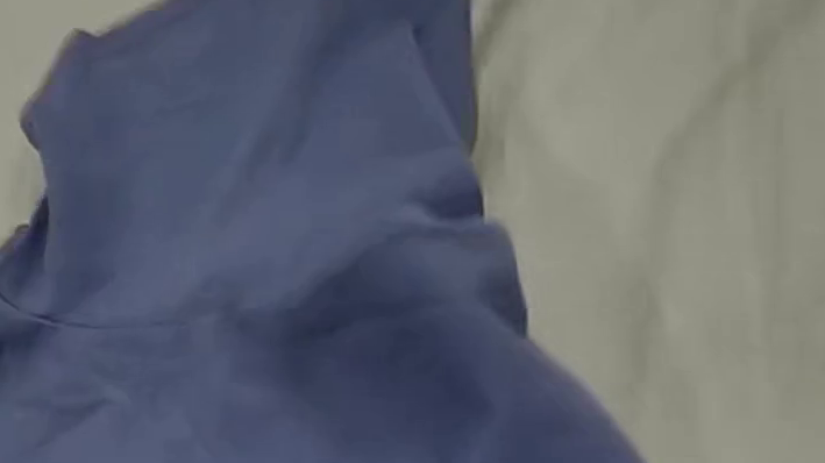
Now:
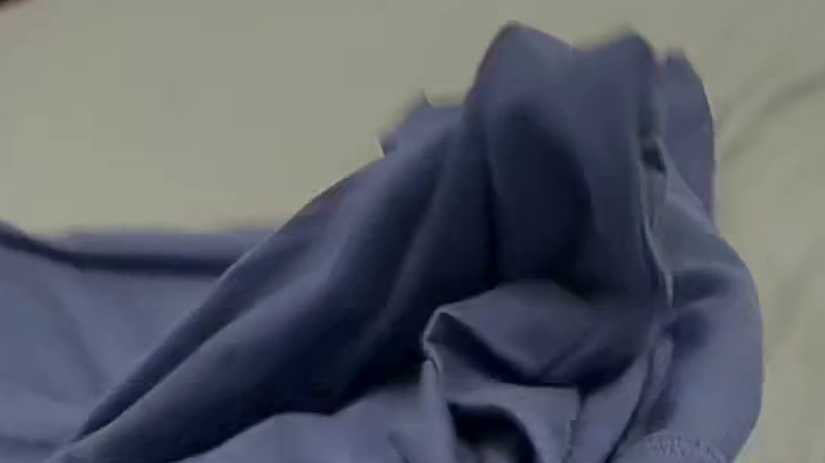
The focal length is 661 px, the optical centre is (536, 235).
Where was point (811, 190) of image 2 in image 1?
[649, 26]
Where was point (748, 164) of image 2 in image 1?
[540, 8]
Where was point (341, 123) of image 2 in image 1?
out of view
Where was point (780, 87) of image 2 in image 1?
out of view
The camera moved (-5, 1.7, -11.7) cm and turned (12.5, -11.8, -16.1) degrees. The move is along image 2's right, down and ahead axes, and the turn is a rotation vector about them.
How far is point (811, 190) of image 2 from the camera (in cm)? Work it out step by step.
Match in image 1: (649, 26)
Lens distortion: too large to triangulate
Depth ≈ 30.0 cm
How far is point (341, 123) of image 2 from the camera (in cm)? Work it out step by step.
Match in image 1: out of view, so can't triangulate
Depth ≈ 40.7 cm
